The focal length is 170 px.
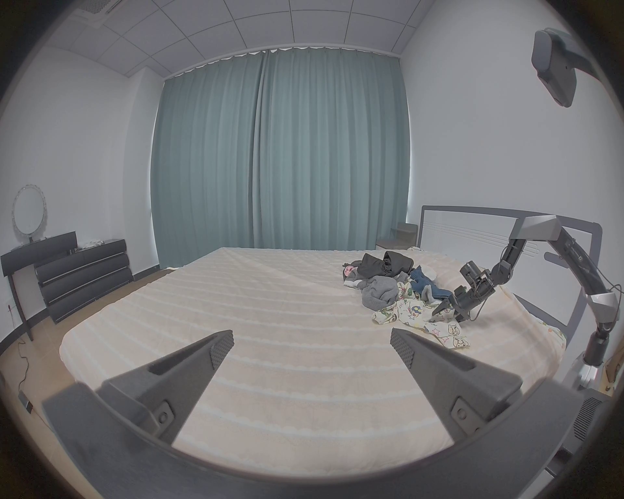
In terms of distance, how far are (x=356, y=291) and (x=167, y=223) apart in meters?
2.470

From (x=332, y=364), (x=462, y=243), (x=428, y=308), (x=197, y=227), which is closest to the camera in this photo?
(x=332, y=364)

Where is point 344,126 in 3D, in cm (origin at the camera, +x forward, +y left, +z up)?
(151.9, -35.1, 130.1)

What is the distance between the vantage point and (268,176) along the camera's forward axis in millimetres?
1636

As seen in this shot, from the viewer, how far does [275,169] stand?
1.623 m

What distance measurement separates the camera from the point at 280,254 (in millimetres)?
1368

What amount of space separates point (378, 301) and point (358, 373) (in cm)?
29.3

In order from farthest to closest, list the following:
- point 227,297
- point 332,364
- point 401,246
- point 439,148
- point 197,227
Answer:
point 197,227, point 401,246, point 439,148, point 227,297, point 332,364

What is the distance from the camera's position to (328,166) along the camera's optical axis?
161.2 centimetres

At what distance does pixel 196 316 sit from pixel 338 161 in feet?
5.696

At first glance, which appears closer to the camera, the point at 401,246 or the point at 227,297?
the point at 227,297

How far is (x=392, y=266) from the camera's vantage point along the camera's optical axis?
656 millimetres

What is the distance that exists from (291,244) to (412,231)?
4.235 ft

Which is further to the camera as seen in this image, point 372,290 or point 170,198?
point 170,198

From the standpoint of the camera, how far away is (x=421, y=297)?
1.870ft

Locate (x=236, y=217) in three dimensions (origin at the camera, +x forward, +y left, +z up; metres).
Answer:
(1.734, 0.816, 0.353)

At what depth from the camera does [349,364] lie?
14.06 inches

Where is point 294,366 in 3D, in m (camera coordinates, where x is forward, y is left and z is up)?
(0.354, 0.041, -0.285)

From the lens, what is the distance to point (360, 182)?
165.3 cm

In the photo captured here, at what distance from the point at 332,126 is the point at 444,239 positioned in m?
1.536

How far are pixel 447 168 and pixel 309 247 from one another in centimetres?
149.3

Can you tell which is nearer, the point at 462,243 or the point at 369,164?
the point at 462,243

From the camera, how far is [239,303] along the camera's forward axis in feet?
2.032
